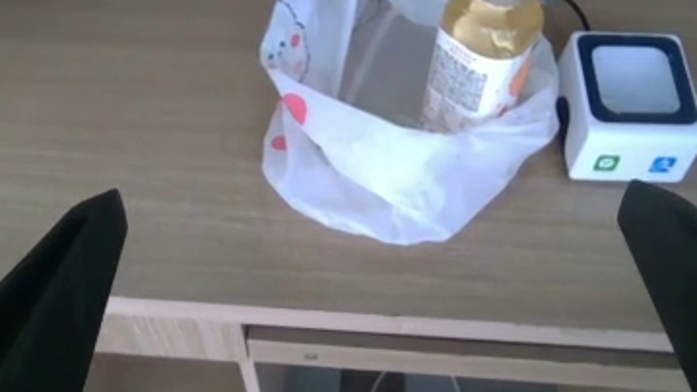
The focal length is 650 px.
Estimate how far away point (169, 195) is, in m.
0.503
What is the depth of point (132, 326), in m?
0.533
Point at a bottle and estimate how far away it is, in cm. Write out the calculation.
Pixel: (494, 10)
Endpoints: (442, 24), (531, 53)
Size in the image = √((531 − 442)² + (53 − 24)²) = 94 px
Physical size ≈ 6.1 cm
Depth = focal length × physical size / size in the image = 650 × 6.1 / 94 = 42.2 cm
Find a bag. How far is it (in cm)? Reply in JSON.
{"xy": [395, 183], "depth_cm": 43.2}
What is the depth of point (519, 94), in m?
0.463
